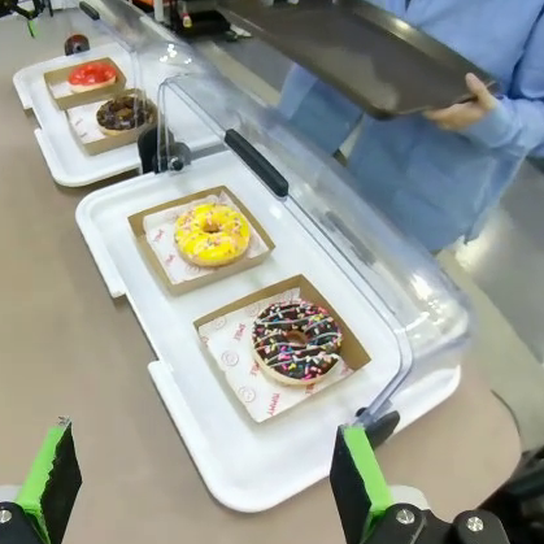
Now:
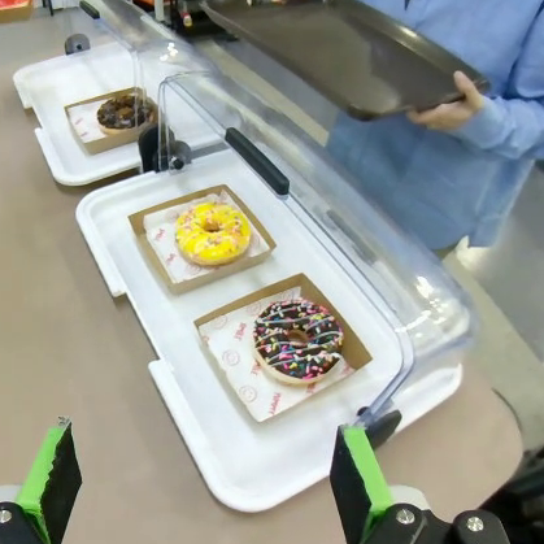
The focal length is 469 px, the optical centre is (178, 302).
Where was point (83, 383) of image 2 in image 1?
[83, 384]
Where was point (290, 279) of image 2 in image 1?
[289, 280]
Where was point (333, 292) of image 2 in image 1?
[332, 294]
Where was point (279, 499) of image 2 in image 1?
[279, 499]
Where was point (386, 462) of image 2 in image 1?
[385, 462]
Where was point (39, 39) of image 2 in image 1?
[39, 40]
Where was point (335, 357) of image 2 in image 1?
[334, 358]
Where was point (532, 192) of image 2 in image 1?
[531, 193]
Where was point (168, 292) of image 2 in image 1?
[167, 293]
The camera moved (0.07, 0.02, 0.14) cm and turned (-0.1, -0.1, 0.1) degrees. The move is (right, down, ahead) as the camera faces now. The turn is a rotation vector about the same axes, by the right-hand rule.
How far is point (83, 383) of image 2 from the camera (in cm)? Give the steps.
Same point in image 1: (83, 384)
Lens distortion: small
With the camera's turn undone = (83, 384) rotated by (0.1, 0.1, -0.1) degrees = (84, 383)
Parallax in x = 84 − 83 = 1 px, too small to triangulate
Estimated depth ≈ 48.5 cm
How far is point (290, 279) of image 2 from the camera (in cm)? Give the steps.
Same point in image 1: (289, 280)
Lens distortion: small
With the camera's turn undone = (289, 280) rotated by (0.1, 0.1, -0.1) degrees = (290, 279)
Parallax in x = 290 − 290 = 0 px, too small to triangulate
Estimated depth ≈ 50.7 cm
